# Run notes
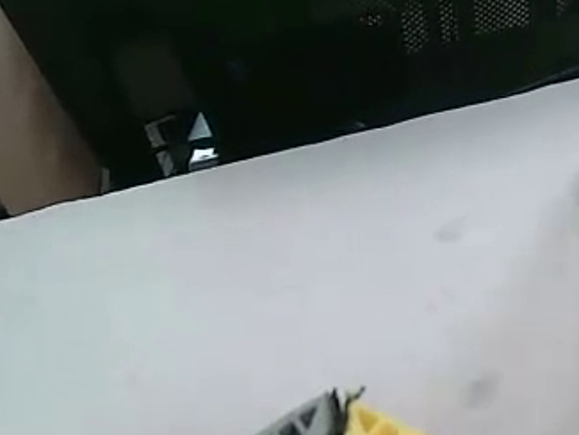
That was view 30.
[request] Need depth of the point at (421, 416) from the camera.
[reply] 287 mm
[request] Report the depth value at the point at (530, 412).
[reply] 272 mm
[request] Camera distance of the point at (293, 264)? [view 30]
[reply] 396 mm
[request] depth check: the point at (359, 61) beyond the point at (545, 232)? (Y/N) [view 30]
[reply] Y
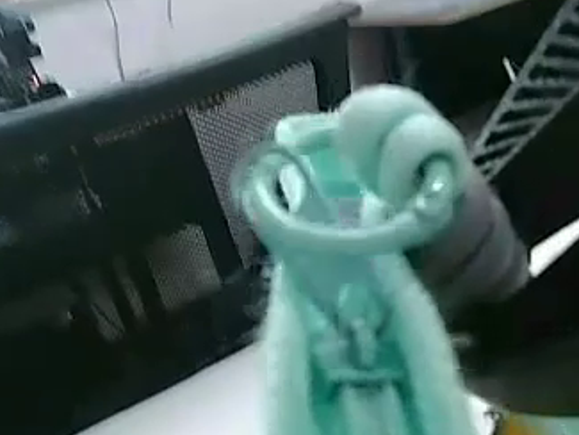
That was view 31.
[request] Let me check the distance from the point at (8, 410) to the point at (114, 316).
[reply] 105 mm
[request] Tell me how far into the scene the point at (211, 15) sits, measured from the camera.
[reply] 2262 mm
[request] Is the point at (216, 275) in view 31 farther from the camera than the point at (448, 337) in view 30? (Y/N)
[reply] Y
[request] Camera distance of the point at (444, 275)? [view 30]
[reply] 351 mm
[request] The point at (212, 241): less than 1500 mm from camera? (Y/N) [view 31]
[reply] Y
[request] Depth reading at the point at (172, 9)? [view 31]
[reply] 2221 mm
